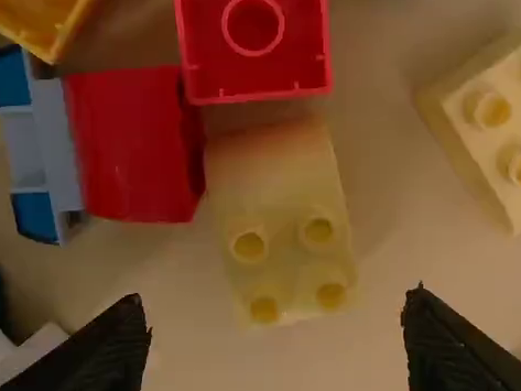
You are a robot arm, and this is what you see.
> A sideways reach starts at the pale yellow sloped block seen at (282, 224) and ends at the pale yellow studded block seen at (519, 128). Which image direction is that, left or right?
Right.
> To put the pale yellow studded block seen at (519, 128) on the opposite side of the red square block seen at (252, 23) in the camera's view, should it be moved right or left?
Left.
